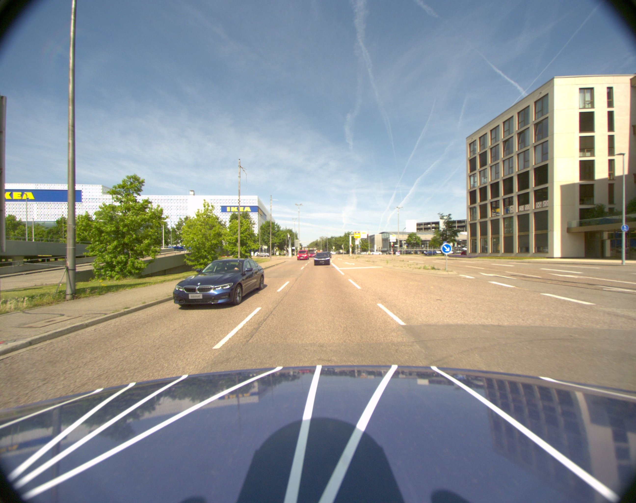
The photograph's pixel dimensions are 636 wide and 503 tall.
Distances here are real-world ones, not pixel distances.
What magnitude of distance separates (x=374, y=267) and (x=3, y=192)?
23040 millimetres

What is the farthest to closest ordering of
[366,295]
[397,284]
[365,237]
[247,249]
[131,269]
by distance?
[365,237]
[247,249]
[131,269]
[397,284]
[366,295]

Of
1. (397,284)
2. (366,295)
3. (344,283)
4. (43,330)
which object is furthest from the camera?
(344,283)

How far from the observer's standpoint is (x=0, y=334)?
15.7 ft

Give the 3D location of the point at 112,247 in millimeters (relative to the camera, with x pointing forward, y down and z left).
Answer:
(13380, -370, 12362)

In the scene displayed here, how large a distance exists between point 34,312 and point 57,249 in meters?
24.4

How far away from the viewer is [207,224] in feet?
86.9

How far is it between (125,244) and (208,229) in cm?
1113

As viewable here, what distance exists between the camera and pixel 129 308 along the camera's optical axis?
6.84 m

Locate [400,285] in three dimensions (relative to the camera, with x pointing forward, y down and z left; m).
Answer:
(11.16, 1.57, -4.07)

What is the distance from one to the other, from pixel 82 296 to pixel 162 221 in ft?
23.2

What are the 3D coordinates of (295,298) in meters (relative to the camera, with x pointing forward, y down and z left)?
(8.62, 1.70, 0.93)

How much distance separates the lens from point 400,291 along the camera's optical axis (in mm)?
9489

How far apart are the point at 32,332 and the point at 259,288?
5.97m

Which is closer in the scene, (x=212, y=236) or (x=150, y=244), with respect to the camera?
(x=150, y=244)

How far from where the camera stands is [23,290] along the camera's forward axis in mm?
11635

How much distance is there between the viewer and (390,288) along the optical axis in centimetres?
1036

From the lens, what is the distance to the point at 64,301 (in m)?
7.27

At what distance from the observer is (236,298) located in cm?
701

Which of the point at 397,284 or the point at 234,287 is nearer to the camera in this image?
the point at 234,287

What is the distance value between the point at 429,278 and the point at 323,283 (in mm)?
6524

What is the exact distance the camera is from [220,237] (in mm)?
26136
